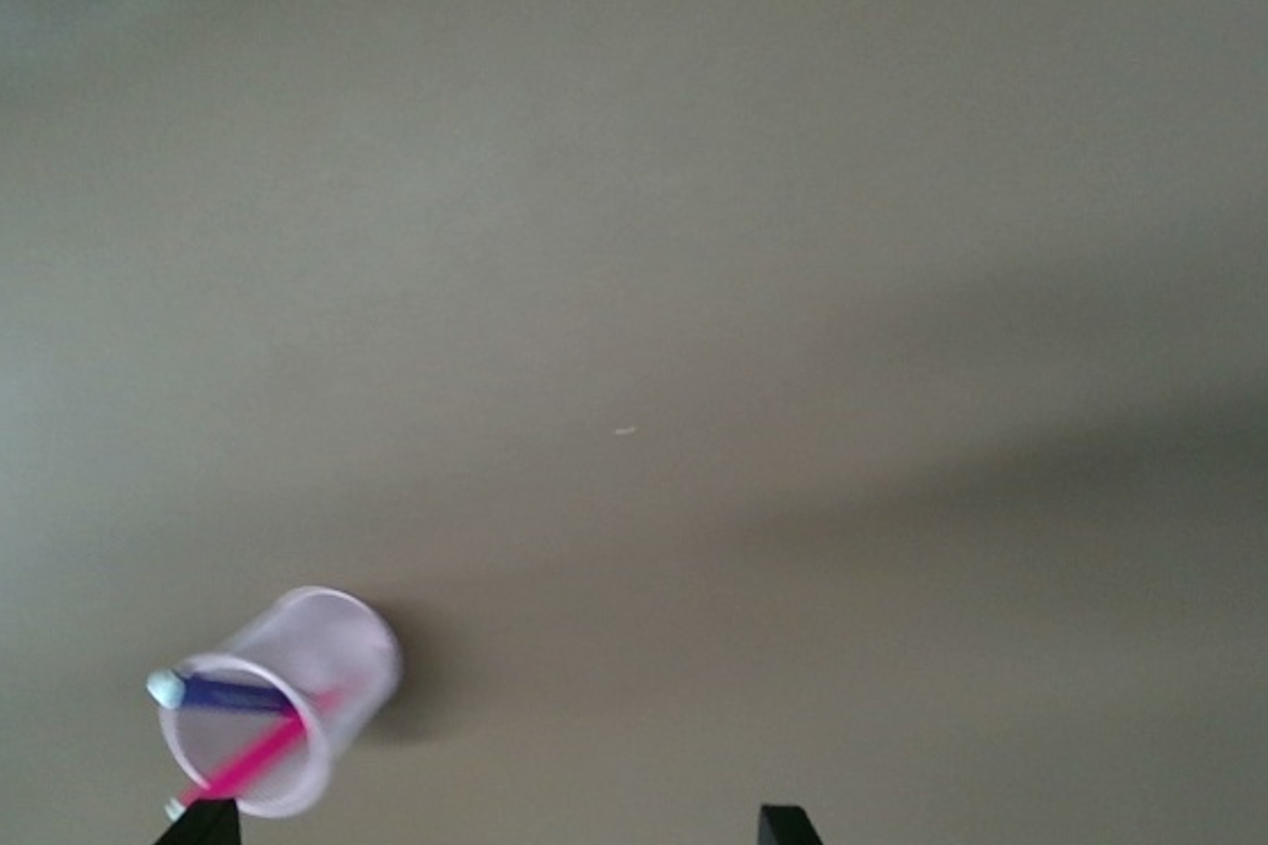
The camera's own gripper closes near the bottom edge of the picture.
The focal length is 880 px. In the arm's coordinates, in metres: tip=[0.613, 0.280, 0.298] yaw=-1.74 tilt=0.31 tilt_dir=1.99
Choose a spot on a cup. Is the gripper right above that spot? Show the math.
Cup: at (337, 650)
Spot straight below the gripper: (693, 456)
Error right in the picture ≈ -0.173 m
Error up in the picture ≈ -0.097 m
Picture right, in the arm's axes = (cos(yaw), sin(yaw)) = (cos(-1.74), sin(-1.74)) = (-0.168, -0.986)
Picture up, in the arm's axes = (-sin(yaw), cos(yaw)) = (0.986, -0.168)
Move = error right × picture right + error up × picture up = -0.173 × (-0.168, -0.986) + (-0.097) × (0.986, -0.168) = (-0.067, 0.187) m
New position = tip + move = (0.613, 0.280) + (-0.067, 0.187) = (0.546, 0.467) m
Length of the move = √((-0.067)² + 0.187²) = 0.199 m
Lined up (within 0.02 m)? 0.199 ≥ 0.02, so no
